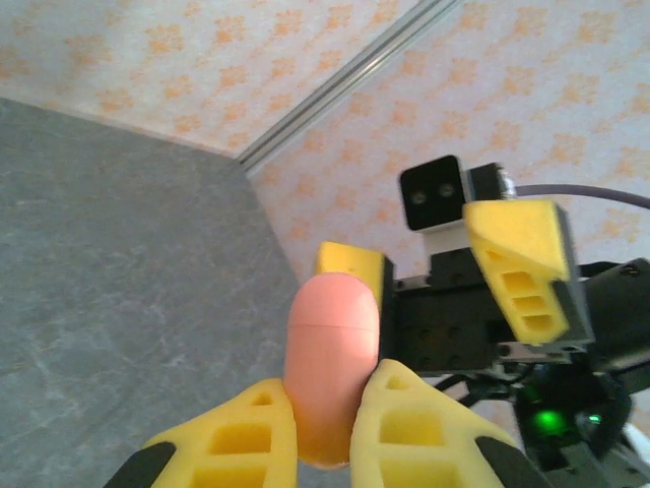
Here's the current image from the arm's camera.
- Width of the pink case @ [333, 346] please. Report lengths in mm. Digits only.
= 19
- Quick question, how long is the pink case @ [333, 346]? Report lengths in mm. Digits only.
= 41
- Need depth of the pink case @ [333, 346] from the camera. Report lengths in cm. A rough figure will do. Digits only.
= 8
